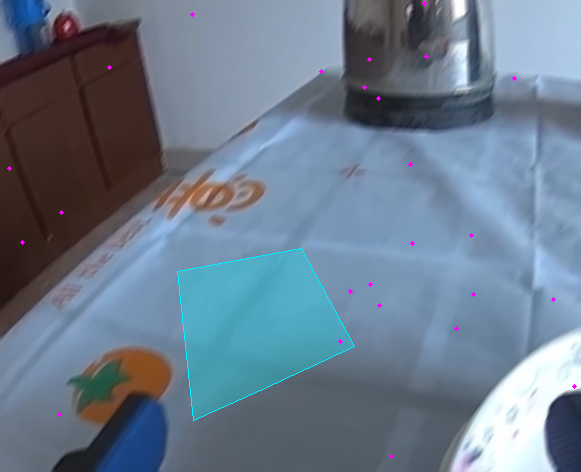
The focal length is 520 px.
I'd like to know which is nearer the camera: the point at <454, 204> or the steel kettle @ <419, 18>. point at <454, 204>
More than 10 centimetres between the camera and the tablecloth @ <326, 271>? Yes.
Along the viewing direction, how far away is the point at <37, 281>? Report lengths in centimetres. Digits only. 189
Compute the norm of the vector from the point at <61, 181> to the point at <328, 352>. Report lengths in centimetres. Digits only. 201
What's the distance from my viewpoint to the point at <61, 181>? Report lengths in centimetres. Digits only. 198
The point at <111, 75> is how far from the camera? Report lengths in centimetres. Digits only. 213
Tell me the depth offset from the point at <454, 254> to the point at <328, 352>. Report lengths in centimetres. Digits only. -5
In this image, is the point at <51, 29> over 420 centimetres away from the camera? No.
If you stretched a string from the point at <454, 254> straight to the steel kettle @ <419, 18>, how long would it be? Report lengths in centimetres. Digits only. 26
